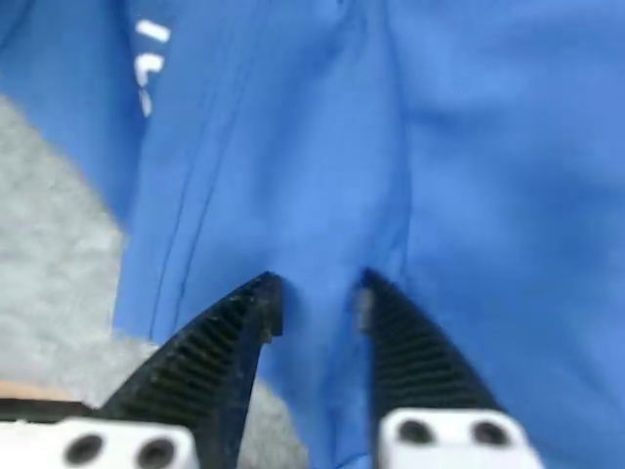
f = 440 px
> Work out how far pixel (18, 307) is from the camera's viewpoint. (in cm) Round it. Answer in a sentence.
In camera coordinates, pixel (18, 307) has a depth of 14 centimeters.
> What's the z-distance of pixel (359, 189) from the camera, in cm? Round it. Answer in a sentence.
From the lens, pixel (359, 189) is about 13 centimeters away.
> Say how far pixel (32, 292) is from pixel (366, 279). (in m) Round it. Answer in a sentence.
The Euclidean distance from pixel (32, 292) to pixel (366, 279) measures 0.11 meters.
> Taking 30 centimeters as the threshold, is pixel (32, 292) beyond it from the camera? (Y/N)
N
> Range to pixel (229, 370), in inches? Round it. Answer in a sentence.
In camera coordinates, pixel (229, 370) has a depth of 4 inches.
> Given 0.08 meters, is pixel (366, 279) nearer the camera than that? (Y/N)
N
